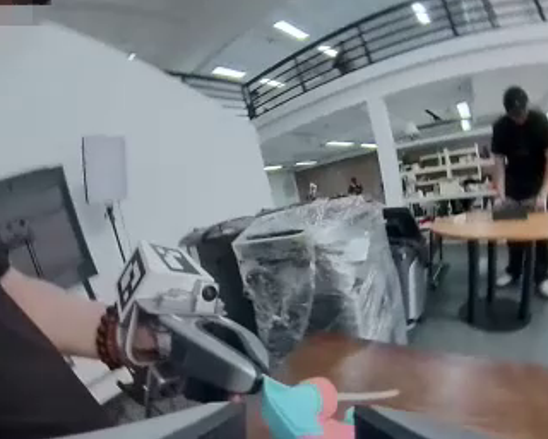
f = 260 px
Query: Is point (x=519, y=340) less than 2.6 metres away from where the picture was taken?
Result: Yes.
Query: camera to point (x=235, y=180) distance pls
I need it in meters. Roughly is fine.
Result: 2.7
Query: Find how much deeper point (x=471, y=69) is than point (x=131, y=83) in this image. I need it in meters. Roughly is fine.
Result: 0.7
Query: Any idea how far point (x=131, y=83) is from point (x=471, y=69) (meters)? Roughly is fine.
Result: 3.8
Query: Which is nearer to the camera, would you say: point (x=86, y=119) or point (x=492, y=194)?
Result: point (x=86, y=119)
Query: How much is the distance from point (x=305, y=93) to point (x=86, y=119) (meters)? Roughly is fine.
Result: 3.5
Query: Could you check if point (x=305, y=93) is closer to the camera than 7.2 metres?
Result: Yes.
